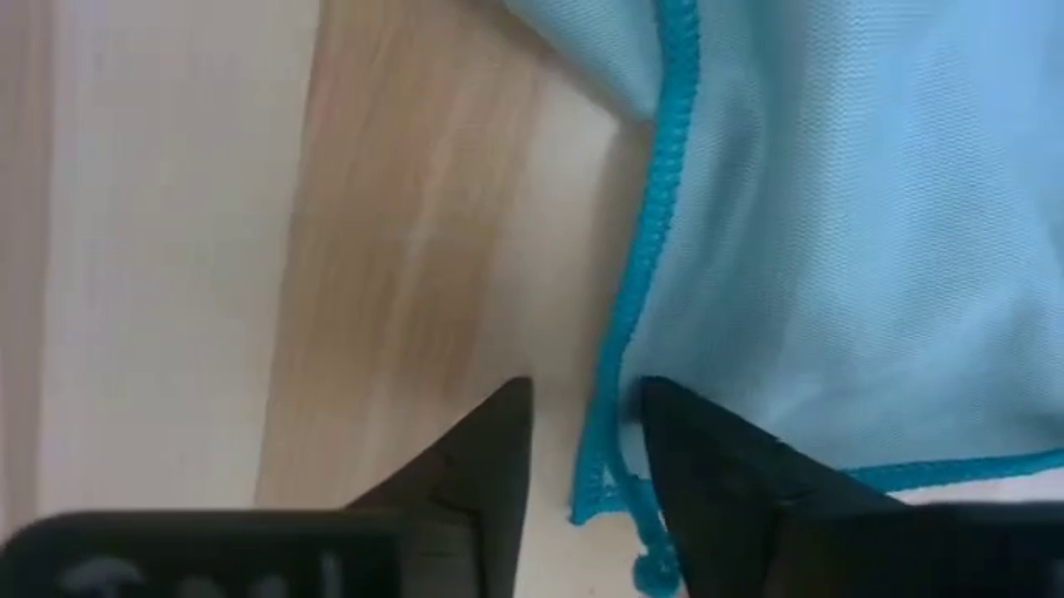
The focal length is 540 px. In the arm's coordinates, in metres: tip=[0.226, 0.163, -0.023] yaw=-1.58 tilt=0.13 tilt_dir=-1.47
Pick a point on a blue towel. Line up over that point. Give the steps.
Blue towel: at (840, 296)
Going straight down, the gripper lands at: (587, 393)
Error right in the picture ≈ 0.041 m
Error up in the picture ≈ 0.023 m
Picture right, in the arm's axes = (cos(yaw), sin(yaw)) = (cos(-1.58), sin(-1.58)) = (-0.009, -1.000)
Picture up, in the arm's axes = (-sin(yaw), cos(yaw)) = (1.000, -0.009)
Move = error right · picture right + error up · picture up = 0.041 · (-0.009, -1.000) + 0.023 · (1.000, -0.009) = (0.023, -0.041) m
New position = tip + move = (0.226, 0.163) + (0.023, -0.041) = (0.249, 0.122) m
Distance to move = √(0.023² + (-0.041)²) = 0.047 m
Lined up to begin with (within 0.02 m)? 0.047 ≥ 0.02, so no
